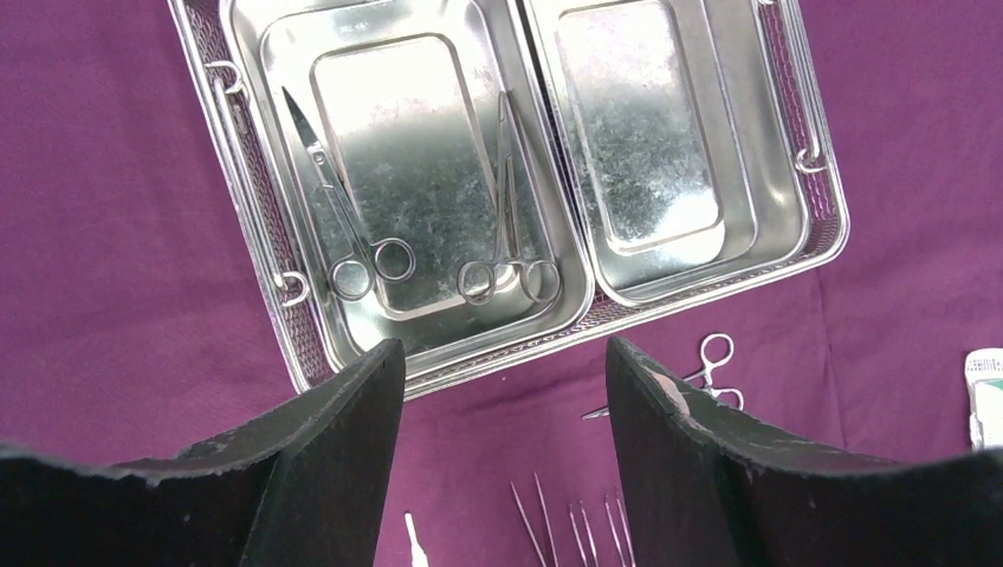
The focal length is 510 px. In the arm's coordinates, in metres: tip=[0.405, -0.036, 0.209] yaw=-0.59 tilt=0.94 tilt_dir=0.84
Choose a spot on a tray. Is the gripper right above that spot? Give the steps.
Tray: pixel (775, 106)
Going straight down, the gripper lands at: (452, 326)
Offset right in the image ≈ 0.211 m
Offset up in the image ≈ 0.145 m
Image right, in the arm's axes = (cos(yaw), sin(yaw)) = (cos(-0.59), sin(-0.59)) = (0.831, -0.556)
Image up, in the arm's axes = (-sin(yaw), cos(yaw)) = (0.556, 0.831)
Move = offset right * image right + offset up * image up = 0.211 * (0.831, -0.556) + 0.145 * (0.556, 0.831) = (0.256, 0.003) m
Goal = tip + move = (0.405, -0.036) + (0.256, 0.003) = (0.661, -0.033) m
Length of the move = sqrt(0.256^2 + 0.003^2) = 0.256 m
Lined up (within 0.02 m)? 0.256 >= 0.02, so no
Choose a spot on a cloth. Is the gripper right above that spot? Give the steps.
Cloth: pixel (141, 359)
Going straight down, the gripper lands at: (452, 326)
Offset right in the image ≈ -0.184 m
Offset up in the image ≈ -0.018 m
Image right, in the arm's axes = (cos(yaw), sin(yaw)) = (cos(-0.59), sin(-0.59)) = (0.831, -0.556)
Image up, in the arm's axes = (-sin(yaw), cos(yaw)) = (0.556, 0.831)
Move = offset right * image right + offset up * image up = -0.184 * (0.831, -0.556) + (-0.018) * (0.556, 0.831) = (-0.163, 0.087) m
Goal = tip + move = (0.405, -0.036) + (-0.163, 0.087) = (0.242, 0.051) m
Length of the move = sqrt((-0.163)^2 + 0.087^2) = 0.185 m
Lined up (within 0.02 m)? 0.185 >= 0.02, so no
